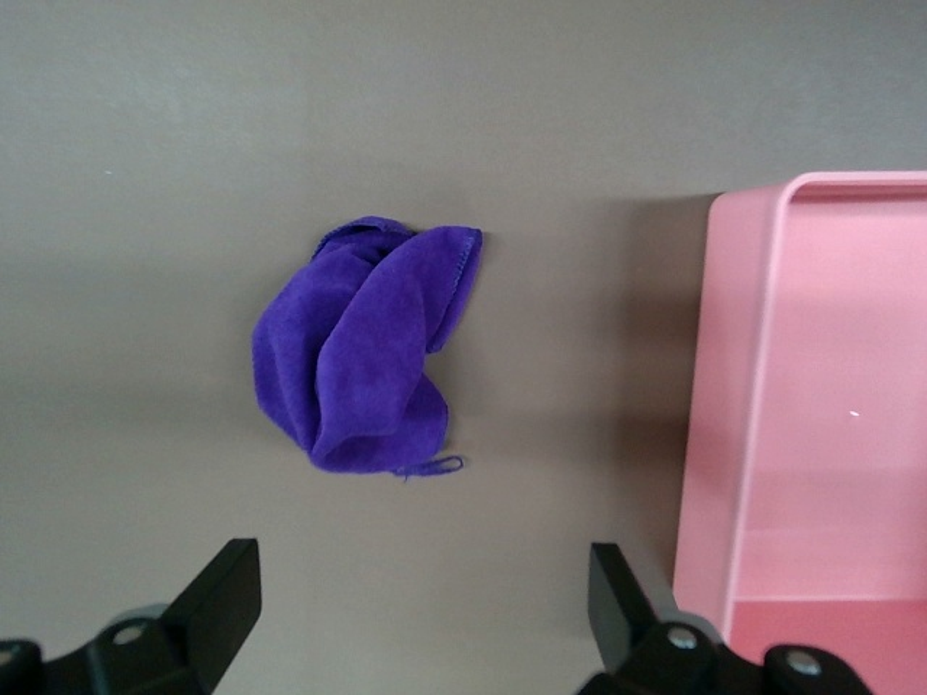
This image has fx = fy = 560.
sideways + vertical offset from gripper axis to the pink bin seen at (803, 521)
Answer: 25.7 cm right; 9.3 cm down
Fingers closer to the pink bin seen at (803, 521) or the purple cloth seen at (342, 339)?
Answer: the purple cloth
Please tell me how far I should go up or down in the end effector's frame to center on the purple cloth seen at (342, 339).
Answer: 4.9 cm up
